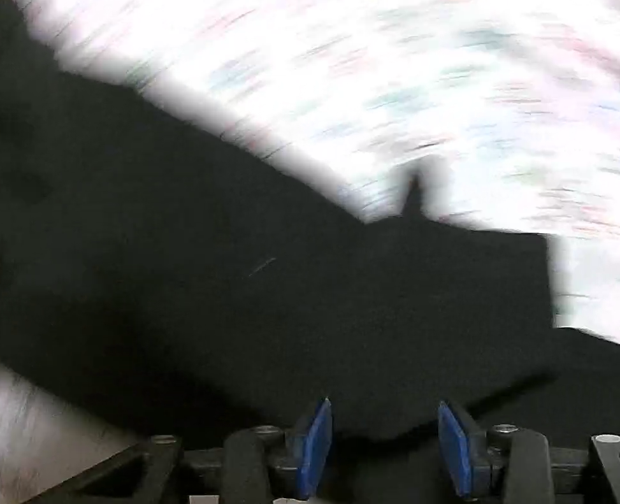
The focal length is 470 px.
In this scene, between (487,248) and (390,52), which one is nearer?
(487,248)

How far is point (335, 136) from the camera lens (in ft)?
1.108

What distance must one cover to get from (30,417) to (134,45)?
13.77 inches

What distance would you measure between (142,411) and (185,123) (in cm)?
21.2

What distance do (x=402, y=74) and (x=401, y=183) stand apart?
0.361 feet

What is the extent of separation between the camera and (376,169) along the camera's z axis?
320mm

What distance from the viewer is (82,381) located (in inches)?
11.06

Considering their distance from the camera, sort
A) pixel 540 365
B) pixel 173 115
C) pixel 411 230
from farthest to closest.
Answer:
1. pixel 173 115
2. pixel 411 230
3. pixel 540 365

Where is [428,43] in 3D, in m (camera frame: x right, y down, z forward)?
(0.096, -0.182, 0.373)

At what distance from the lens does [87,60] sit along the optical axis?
0.431 m

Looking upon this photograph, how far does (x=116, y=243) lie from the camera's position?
0.310 m

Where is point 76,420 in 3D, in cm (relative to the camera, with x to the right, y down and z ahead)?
(-15.8, 10.5, 27.2)

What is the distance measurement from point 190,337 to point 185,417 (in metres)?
0.048

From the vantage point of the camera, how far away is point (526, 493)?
0.205 feet

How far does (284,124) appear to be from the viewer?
13.68 inches

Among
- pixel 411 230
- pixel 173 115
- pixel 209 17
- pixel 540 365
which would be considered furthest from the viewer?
pixel 209 17

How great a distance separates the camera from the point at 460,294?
268mm

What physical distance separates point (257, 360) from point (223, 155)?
0.149 metres

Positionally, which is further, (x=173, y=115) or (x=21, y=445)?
(x=173, y=115)

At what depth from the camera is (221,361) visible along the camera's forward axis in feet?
0.898

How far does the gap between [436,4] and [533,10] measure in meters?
0.095

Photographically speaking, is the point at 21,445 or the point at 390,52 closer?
the point at 21,445

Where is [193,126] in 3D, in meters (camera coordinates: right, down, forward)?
(-0.092, -0.097, 0.351)
